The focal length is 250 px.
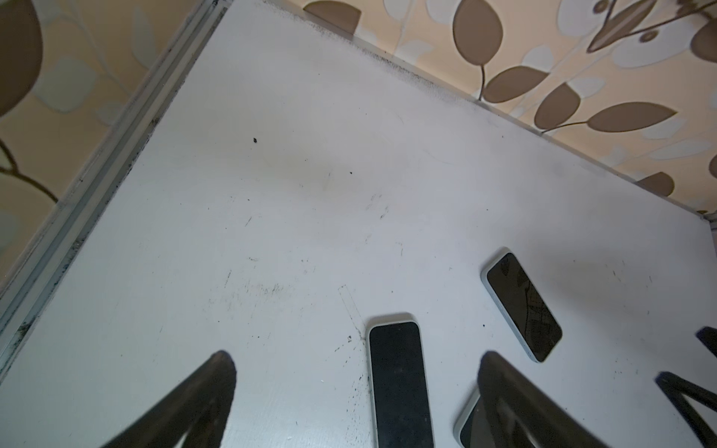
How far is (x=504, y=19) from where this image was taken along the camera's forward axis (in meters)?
0.387

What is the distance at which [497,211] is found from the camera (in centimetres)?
43.2

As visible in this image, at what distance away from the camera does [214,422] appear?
8.2cm

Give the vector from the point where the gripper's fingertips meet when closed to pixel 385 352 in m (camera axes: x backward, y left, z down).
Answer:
(-0.218, -0.035, 0.099)

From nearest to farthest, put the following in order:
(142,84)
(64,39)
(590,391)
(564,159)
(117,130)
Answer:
(64,39) → (117,130) → (142,84) → (590,391) → (564,159)

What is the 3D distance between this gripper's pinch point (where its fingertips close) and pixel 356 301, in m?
0.239

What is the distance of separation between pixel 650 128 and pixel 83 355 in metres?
0.907

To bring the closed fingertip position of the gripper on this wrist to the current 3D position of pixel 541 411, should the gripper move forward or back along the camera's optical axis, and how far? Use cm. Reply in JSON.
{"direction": "back", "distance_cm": 2.9}

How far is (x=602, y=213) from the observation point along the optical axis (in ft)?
1.647

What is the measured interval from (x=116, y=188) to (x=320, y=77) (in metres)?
0.310

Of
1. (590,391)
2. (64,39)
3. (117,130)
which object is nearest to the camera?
(64,39)

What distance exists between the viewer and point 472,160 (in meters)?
0.446

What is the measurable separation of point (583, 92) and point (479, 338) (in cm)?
45.1

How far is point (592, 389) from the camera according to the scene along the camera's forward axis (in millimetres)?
392

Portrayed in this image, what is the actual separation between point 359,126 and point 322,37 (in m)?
0.168

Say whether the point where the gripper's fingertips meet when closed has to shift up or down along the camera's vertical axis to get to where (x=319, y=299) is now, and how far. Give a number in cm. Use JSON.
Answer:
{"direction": "down", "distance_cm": 3.8}

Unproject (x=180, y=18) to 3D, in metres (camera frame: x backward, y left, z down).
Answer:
(-0.377, 0.269, -0.292)

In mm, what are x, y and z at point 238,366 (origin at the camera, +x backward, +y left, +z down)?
(-278, 133, 148)

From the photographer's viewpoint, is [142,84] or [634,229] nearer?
[142,84]

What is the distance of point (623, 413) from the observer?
39.6cm

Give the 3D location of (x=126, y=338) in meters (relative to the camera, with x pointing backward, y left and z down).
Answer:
(-0.258, 0.240, 0.110)

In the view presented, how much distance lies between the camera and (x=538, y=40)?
0.398 m

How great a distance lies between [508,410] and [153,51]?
52.2 centimetres

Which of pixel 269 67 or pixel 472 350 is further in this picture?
pixel 269 67

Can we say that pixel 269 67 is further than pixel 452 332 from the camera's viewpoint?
Yes

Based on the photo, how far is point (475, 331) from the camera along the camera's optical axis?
1.197 ft

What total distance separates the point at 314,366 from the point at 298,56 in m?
0.430
